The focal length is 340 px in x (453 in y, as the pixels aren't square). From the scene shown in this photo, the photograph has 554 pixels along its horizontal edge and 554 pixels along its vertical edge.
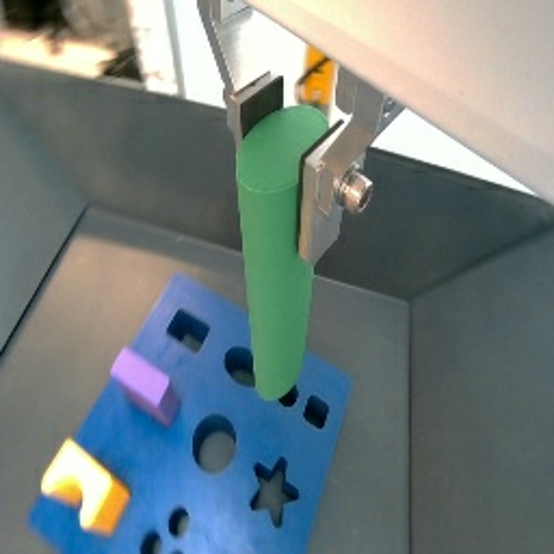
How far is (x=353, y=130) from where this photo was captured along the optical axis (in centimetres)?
11.1

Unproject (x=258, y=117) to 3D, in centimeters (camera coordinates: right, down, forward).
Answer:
(-0.5, -4.8, 13.7)

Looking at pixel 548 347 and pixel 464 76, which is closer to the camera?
pixel 464 76

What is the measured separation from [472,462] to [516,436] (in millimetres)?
43

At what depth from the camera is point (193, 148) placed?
0.427m

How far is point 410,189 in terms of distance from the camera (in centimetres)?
39.3

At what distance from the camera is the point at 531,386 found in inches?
12.65

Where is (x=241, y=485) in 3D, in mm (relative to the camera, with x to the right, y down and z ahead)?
(-28, 147, 315)

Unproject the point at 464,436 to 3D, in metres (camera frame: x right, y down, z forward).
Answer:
(0.200, 0.124, 0.346)

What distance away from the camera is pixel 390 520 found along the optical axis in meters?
0.354

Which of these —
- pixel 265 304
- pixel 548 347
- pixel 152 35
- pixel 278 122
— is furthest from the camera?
pixel 152 35

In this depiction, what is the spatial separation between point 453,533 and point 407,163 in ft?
0.940

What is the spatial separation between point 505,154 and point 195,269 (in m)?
0.439

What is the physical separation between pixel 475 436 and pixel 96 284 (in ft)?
1.551

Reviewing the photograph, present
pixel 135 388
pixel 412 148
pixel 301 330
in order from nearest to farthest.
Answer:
pixel 301 330 → pixel 135 388 → pixel 412 148

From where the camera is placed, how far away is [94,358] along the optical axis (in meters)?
0.412

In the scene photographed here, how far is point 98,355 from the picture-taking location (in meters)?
0.413

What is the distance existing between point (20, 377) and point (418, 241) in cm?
49.8

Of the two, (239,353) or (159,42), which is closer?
(239,353)

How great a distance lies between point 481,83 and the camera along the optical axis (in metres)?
0.059

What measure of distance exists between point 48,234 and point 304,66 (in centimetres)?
38.2

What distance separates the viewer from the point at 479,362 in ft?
1.201

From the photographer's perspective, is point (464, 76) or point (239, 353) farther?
point (239, 353)
